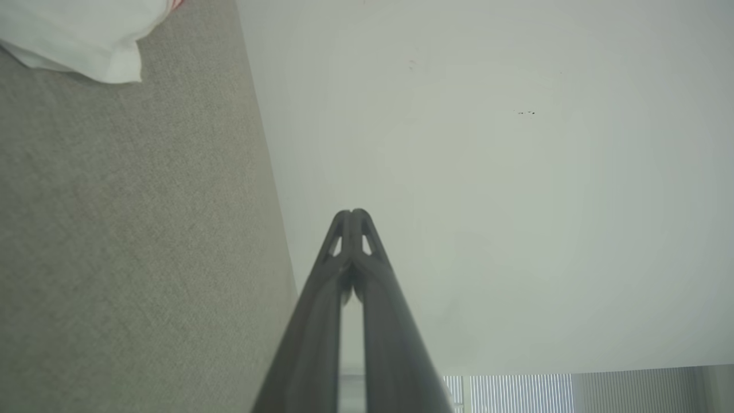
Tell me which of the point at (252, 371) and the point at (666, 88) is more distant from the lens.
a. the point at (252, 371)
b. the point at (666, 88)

b.

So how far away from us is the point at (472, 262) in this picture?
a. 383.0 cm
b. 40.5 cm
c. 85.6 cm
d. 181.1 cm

c.

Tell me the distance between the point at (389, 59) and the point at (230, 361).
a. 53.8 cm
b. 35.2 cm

a.

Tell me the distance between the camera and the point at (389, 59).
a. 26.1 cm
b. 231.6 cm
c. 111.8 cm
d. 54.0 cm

d.

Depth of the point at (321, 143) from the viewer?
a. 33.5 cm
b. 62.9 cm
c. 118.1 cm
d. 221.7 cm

b.

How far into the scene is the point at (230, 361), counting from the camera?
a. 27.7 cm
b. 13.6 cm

a.

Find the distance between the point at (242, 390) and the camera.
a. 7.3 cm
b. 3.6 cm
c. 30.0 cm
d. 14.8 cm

c.

